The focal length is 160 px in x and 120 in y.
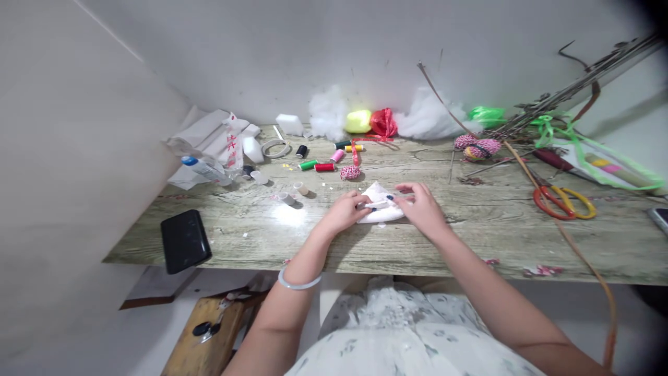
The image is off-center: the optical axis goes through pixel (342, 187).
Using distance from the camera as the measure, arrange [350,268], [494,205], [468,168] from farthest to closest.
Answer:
[468,168] → [494,205] → [350,268]

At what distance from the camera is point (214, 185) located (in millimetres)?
452

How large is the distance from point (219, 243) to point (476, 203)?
0.590m

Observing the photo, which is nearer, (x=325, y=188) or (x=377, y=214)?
(x=377, y=214)

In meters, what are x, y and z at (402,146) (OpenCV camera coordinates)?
(0.185, -0.167, 0.505)

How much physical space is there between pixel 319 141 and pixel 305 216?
0.323m

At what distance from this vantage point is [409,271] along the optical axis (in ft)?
0.998

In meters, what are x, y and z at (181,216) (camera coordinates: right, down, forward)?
(-0.376, 0.093, 0.382)

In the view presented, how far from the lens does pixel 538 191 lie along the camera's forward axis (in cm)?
38.0

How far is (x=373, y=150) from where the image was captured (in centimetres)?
49.7

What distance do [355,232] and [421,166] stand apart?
11.61 inches

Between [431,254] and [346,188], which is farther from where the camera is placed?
[346,188]

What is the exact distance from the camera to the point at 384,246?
33.3cm

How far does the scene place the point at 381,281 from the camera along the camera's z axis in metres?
0.447

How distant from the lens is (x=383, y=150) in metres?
0.497

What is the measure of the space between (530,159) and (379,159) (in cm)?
40.0

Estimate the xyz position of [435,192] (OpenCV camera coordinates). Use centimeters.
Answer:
(22.8, 1.9, 40.3)

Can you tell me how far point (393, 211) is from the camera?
0.342 m

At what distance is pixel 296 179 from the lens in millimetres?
447

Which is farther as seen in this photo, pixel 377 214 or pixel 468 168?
pixel 468 168

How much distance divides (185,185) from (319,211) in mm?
393

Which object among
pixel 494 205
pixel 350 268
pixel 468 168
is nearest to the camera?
pixel 350 268

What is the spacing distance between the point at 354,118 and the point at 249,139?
31.9 centimetres
